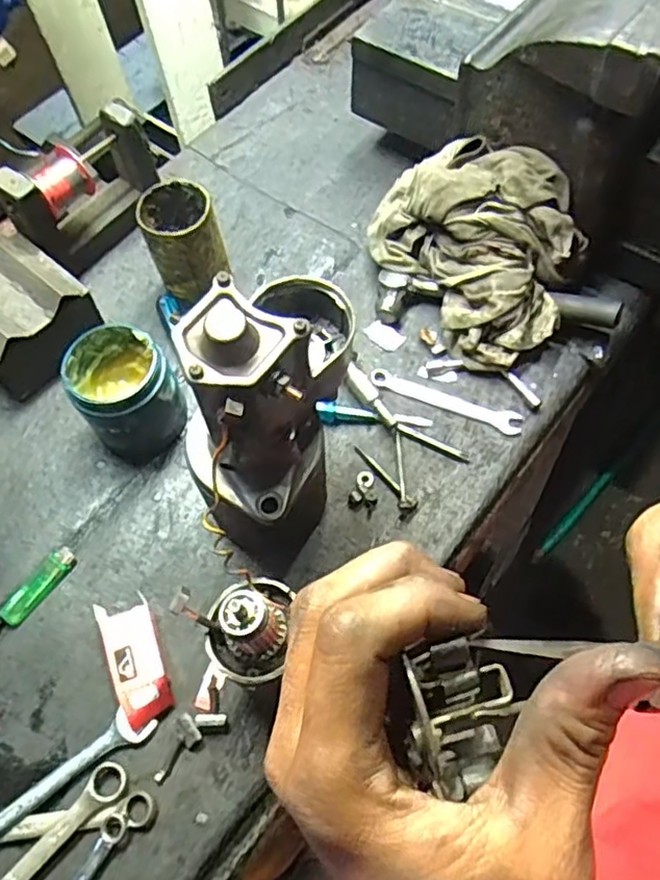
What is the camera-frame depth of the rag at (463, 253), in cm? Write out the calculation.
Edges: (403, 172), (557, 329)
Physical size across the view ≈ 22.3 cm
Size in the image = √((557 - 403)² + (329 - 172)²) = 220 px
Focal length ≈ 660 px
Depth = focal length · physical size / size in the image = 660 · 22.3 / 220 = 66.9 cm
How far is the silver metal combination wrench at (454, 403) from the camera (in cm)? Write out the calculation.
Edges: (370, 377), (521, 427)
Physical size across the view ≈ 16.1 cm
Size in the image = √((521 - 370)² + (427 - 377)²) = 159 px
Depth = focal length · physical size / size in the image = 660 · 16.1 / 159 = 66.8 cm
